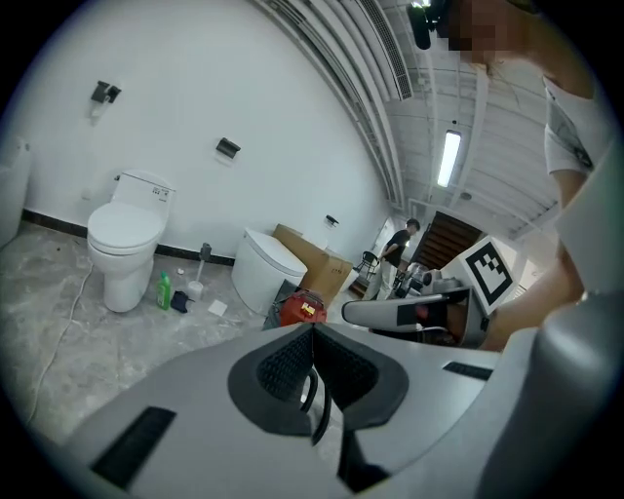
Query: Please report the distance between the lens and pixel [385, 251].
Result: approx. 2.4 m
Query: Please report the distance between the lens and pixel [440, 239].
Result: approx. 3.2 m
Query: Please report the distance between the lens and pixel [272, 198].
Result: approx. 1.5 m
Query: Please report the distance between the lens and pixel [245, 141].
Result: approx. 1.0 m
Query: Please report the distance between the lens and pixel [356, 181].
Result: approx. 2.4 m
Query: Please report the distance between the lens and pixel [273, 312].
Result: approx. 0.6 m
